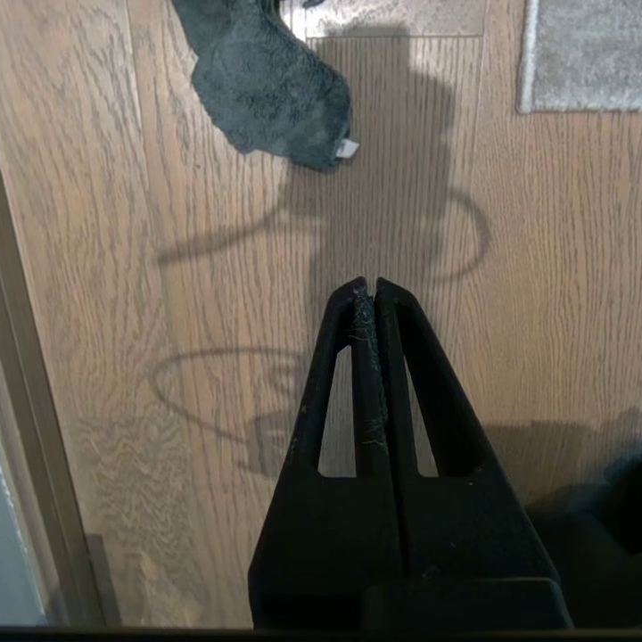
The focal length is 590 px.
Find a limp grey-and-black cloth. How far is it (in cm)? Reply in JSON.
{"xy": [271, 92], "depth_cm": 37.7}
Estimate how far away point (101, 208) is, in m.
0.470
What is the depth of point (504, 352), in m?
0.519
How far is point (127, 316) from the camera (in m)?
0.510
